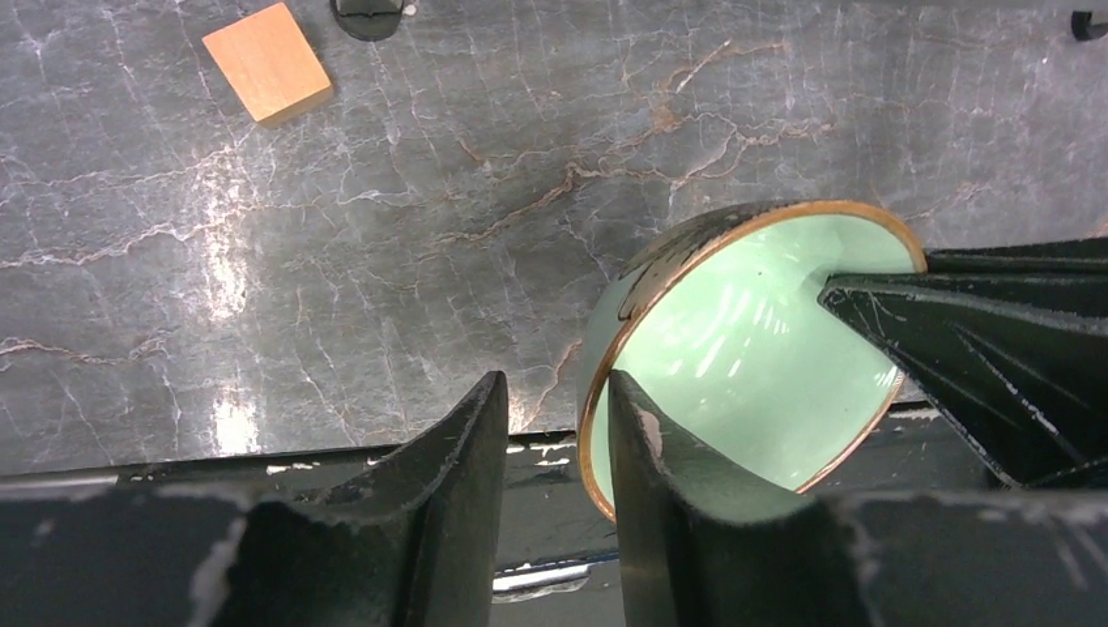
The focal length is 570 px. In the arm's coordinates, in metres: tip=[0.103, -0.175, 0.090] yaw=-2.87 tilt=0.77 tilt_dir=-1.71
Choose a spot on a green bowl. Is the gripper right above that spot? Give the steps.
Green bowl: at (710, 320)
Going straight down, the gripper lands at: (481, 326)
Offset right in the image ~ 0.070 m
Offset up in the image ~ 0.006 m
Image right, in the arm's axes = (cos(yaw), sin(yaw)) = (cos(-2.87), sin(-2.87)) = (-0.963, -0.268)
Image up, in the arm's axes = (-sin(yaw), cos(yaw)) = (0.268, -0.963)
Move = offset right * image right + offset up * image up = 0.070 * (-0.963, -0.268) + 0.006 * (0.268, -0.963) = (-0.066, -0.025) m
Goal = tip + move = (0.103, -0.175) + (-0.066, -0.025) = (0.037, -0.200) m
Length of the move = sqrt((-0.066)**2 + (-0.025)**2) = 0.071 m
Lined up (within 0.02 m)? 0.071 >= 0.02, so no
